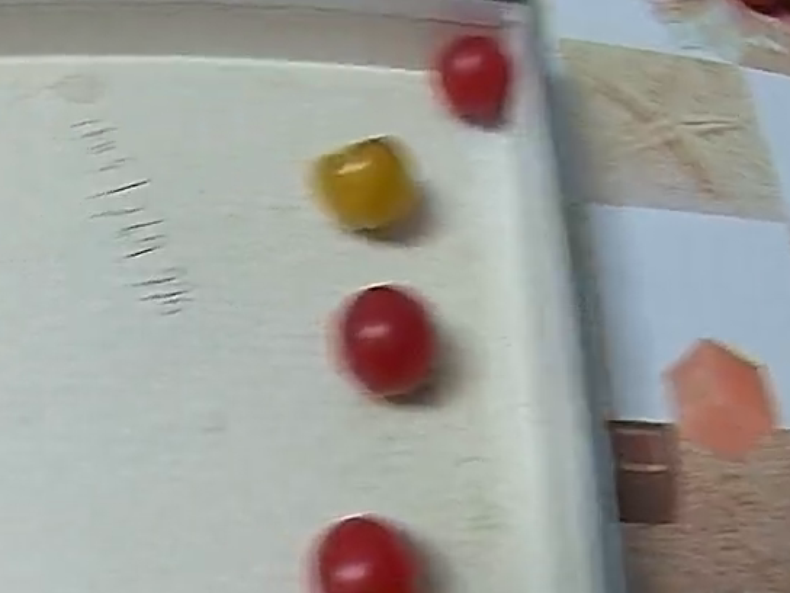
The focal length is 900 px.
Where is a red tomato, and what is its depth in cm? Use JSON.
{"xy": [385, 332], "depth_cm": 18.5}
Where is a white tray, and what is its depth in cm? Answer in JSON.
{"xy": [143, 436], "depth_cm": 18.6}
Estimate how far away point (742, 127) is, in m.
0.259
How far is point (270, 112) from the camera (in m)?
0.226
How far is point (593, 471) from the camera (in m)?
0.172
